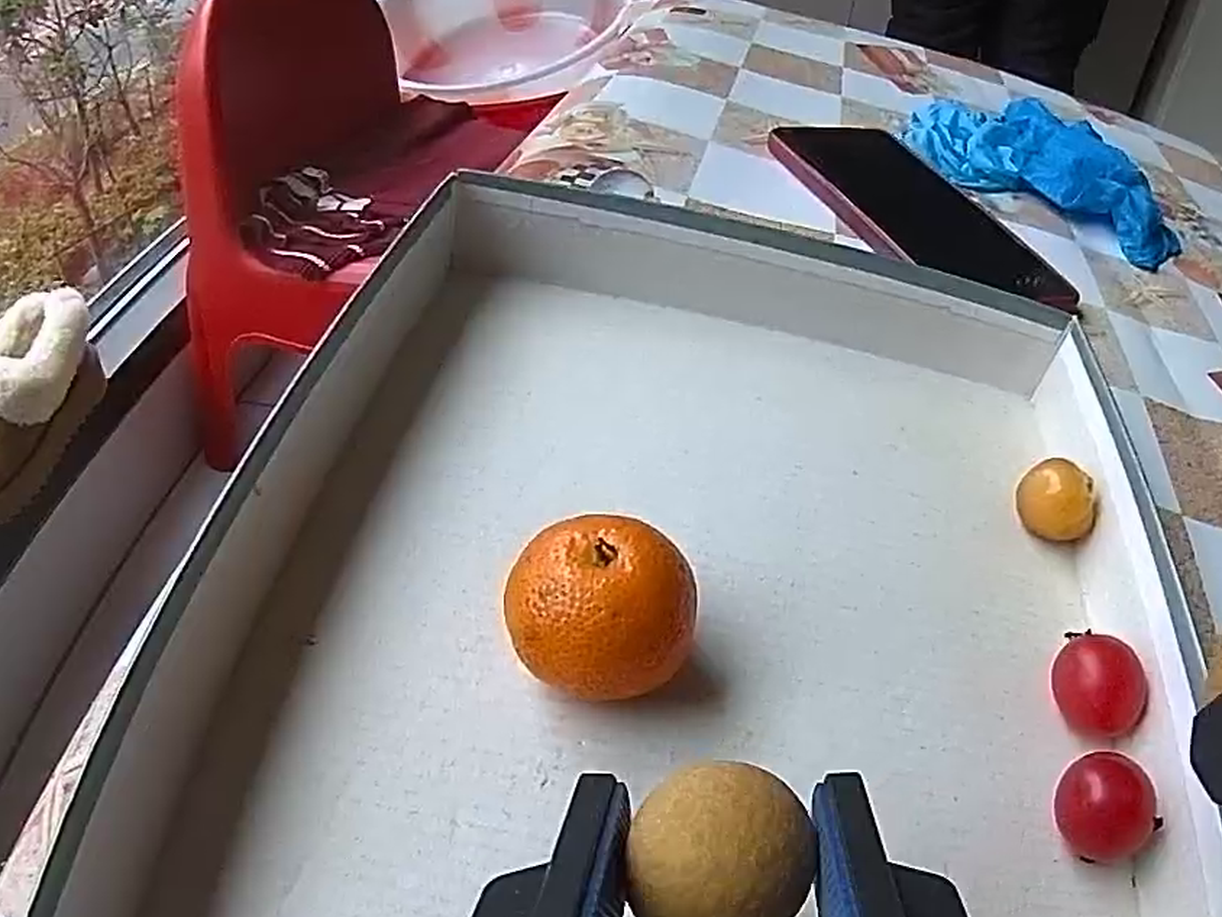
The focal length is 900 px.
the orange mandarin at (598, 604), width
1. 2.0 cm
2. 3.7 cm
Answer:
2
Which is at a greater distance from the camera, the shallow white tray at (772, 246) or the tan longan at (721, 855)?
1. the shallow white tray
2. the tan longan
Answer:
1
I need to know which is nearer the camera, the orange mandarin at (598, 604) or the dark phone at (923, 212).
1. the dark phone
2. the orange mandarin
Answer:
2
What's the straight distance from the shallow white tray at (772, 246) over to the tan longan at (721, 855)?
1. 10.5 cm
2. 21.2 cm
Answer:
2
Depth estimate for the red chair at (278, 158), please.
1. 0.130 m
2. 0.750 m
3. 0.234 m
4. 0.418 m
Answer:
2
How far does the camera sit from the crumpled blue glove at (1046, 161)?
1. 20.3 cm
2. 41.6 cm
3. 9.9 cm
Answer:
2
